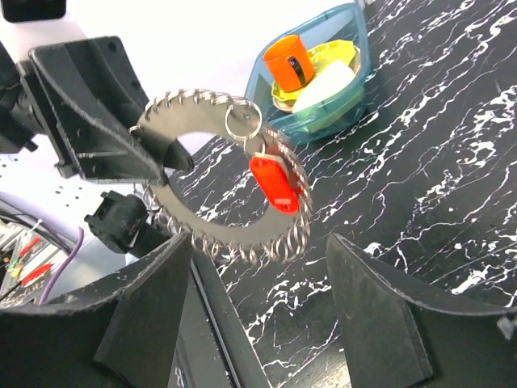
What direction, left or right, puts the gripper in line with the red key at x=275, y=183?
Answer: Right.
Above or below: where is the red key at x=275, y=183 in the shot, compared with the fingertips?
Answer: Above.
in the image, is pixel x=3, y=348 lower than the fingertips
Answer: Yes.
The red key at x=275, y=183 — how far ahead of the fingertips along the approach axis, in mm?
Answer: About 54 mm.
